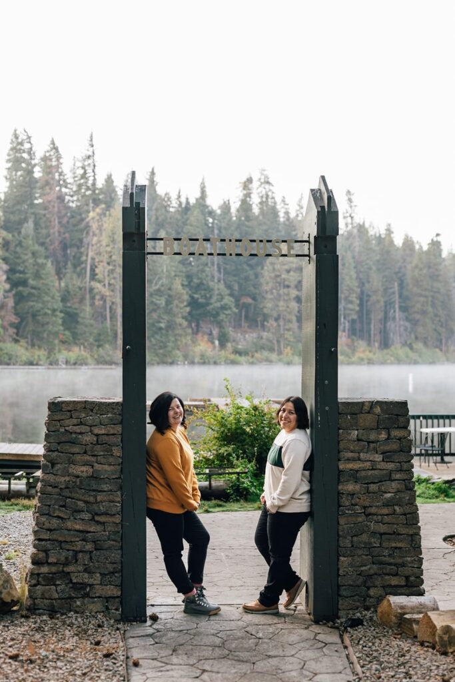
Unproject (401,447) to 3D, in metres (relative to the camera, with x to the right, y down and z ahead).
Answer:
(1.23, 0.75, 5.38)

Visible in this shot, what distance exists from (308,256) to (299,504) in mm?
1791

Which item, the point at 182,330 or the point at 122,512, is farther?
the point at 182,330

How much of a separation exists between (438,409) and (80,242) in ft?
70.3

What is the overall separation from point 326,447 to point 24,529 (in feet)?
15.4

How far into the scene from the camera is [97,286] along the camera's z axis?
41.7 meters

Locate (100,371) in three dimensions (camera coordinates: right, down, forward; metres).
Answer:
(-6.62, 1.62, 39.94)

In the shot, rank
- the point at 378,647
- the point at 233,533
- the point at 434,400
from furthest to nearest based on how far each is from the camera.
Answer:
the point at 434,400 → the point at 233,533 → the point at 378,647

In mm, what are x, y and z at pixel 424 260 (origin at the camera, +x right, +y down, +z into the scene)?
(12546, -5150, 48562)

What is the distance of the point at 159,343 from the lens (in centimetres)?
4078

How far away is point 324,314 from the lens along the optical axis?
5.31m

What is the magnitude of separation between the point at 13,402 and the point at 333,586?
3236cm

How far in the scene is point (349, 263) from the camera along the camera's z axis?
47469 millimetres

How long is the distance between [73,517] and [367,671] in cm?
218

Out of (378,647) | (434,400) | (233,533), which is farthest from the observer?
(434,400)

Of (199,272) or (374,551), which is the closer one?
(374,551)

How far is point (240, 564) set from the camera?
720 cm

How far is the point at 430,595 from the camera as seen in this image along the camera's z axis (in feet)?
18.2

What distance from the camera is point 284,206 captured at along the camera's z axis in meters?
47.5

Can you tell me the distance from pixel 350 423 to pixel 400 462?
17.8 inches

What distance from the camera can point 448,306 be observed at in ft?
160

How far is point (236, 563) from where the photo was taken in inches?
284

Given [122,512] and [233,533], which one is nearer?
[122,512]
